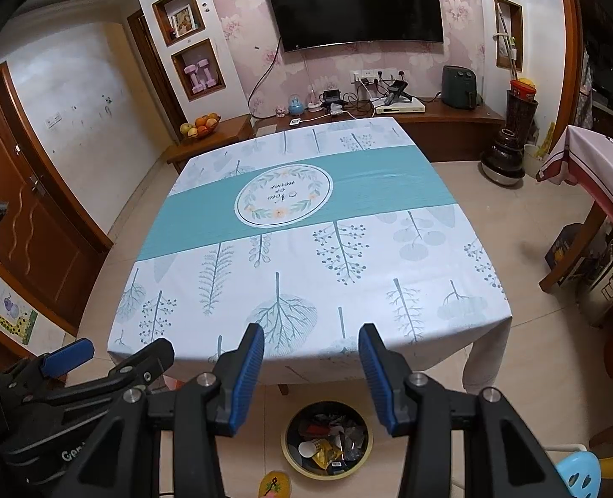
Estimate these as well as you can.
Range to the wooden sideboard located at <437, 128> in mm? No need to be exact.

1361 millimetres

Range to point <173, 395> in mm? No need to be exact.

72 millimetres

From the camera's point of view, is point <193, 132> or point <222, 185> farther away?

Point <193, 132>

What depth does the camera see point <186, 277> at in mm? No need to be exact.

417 millimetres

